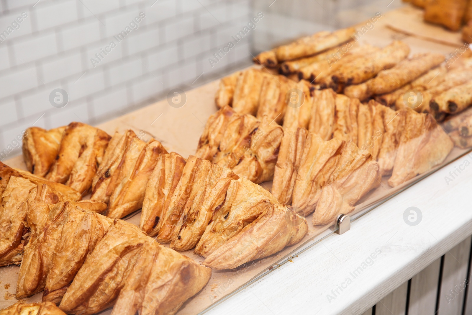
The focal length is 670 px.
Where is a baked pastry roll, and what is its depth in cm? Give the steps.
Pixel: (260, 238)
Edge pixels: (206, 266), (303, 218)
Size in the image = √((303 - 206)² + (266 - 218)²) = 108 px
True size ≈ 12.5 cm
Distance from the camera = focal length × true size / size in the image = 670 × 12.5 / 108 = 77.5 cm
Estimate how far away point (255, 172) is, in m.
0.925
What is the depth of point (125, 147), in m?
0.947
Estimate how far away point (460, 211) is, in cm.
91.8
